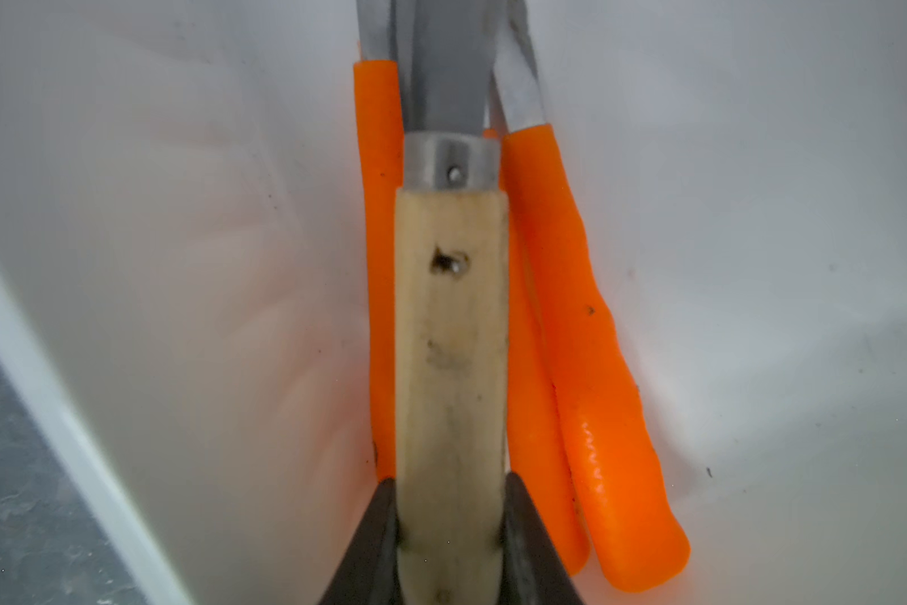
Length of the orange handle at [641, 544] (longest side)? 14.4 centimetres.
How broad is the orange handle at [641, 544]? 2.3 centimetres.
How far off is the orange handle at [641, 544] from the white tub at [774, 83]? 14.5 centimetres.
